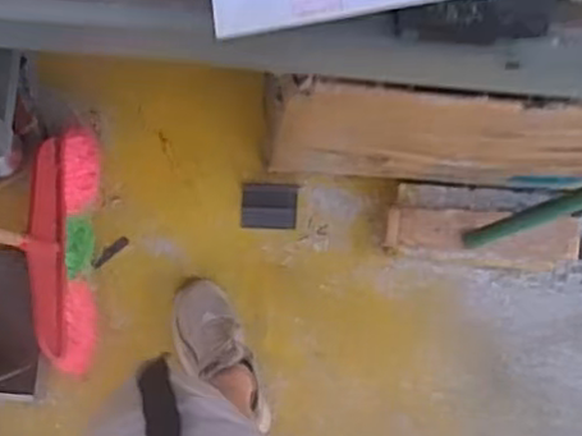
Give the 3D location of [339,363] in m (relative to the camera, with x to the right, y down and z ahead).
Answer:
(0.075, 0.245, 1.400)

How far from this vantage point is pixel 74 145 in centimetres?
131.2

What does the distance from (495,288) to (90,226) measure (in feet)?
2.180

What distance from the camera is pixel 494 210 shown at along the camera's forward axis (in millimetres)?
1426

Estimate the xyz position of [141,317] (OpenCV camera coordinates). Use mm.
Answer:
(-255, 170, 1374)

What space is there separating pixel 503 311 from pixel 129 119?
26.96 inches

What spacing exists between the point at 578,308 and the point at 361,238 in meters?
0.347

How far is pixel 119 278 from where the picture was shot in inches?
53.87

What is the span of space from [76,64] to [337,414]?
28.67 inches

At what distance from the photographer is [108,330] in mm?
1358

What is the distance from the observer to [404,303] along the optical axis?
1.426 meters

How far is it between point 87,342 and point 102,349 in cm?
8.0

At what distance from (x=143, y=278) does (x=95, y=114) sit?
0.955 feet

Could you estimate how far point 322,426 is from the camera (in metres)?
1.376

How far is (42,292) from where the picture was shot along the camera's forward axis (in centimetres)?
122.9

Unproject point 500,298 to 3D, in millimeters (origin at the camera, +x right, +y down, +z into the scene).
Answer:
(322, 136, 1436)

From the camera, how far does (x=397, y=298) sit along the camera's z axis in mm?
1423

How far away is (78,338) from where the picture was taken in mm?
1260
